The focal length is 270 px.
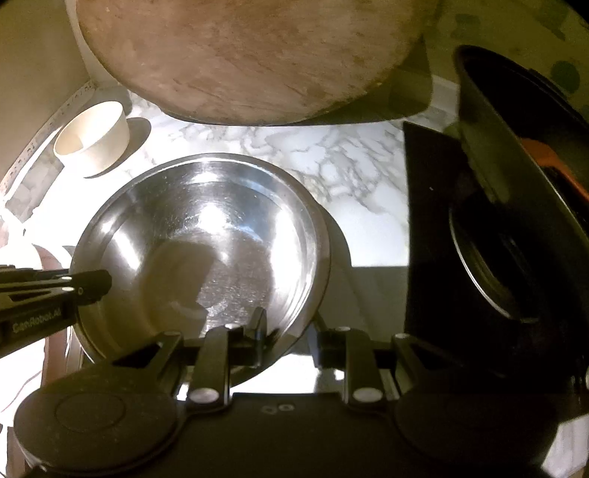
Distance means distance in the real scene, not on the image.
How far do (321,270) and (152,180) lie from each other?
0.454 ft

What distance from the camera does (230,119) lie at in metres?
0.338

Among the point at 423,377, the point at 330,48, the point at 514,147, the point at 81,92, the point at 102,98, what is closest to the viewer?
the point at 423,377

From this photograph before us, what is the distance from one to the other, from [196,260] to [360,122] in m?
0.304

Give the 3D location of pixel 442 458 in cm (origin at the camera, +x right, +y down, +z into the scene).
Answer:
(2.8, 4.0, 3.4)

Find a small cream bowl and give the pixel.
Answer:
(94, 137)

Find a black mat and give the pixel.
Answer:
(499,239)

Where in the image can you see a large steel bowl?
(204, 236)

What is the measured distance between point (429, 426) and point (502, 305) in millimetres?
267

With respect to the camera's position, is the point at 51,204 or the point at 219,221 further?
the point at 51,204

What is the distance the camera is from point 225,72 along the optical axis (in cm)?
27.1

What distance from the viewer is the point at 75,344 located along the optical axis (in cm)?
16.9

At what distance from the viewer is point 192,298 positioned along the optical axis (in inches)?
7.10

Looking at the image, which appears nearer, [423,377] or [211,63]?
[423,377]

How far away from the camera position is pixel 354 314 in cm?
23.2

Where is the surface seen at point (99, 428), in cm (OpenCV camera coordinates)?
(-3.9, 3.8, 3.6)

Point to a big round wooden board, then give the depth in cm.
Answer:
[249, 57], 25.4 cm

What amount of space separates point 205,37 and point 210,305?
0.266 metres

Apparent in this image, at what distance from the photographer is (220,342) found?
8.1 centimetres

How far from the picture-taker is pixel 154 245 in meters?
0.192

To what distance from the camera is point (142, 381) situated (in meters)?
0.055
